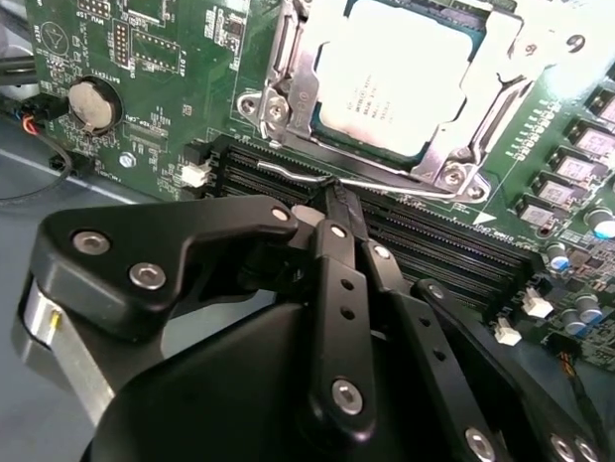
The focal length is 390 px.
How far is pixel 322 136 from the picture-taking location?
14.7 centimetres

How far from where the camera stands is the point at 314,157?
0.523ft

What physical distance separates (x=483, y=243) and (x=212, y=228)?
0.381ft

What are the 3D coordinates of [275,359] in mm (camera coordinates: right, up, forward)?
(-6, -25, 77)

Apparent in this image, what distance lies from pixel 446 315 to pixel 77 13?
0.173m

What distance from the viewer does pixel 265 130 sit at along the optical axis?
0.505 ft

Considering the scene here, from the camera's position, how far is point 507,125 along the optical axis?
5.34 inches

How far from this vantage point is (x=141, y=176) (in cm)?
18.9

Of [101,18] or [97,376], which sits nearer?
[97,376]

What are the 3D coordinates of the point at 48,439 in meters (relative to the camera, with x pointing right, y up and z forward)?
(-0.074, -0.060, 0.111)

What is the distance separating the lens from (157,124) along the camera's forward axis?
170mm

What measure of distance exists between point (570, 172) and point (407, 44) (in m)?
0.071

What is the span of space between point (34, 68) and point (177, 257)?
0.163 meters

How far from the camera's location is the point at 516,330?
0.167m

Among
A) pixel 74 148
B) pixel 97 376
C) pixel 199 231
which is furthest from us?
pixel 74 148

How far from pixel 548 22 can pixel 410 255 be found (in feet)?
0.320

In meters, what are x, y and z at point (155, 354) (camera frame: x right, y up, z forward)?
(-0.028, -0.022, 0.071)

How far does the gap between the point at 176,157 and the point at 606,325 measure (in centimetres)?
20.8

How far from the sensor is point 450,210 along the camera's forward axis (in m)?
0.161

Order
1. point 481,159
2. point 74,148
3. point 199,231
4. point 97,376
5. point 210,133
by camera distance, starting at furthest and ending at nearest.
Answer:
point 74,148, point 210,133, point 481,159, point 199,231, point 97,376

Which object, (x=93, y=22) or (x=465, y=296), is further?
(x=465, y=296)

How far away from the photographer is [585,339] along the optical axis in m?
0.182

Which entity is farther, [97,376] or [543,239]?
[543,239]
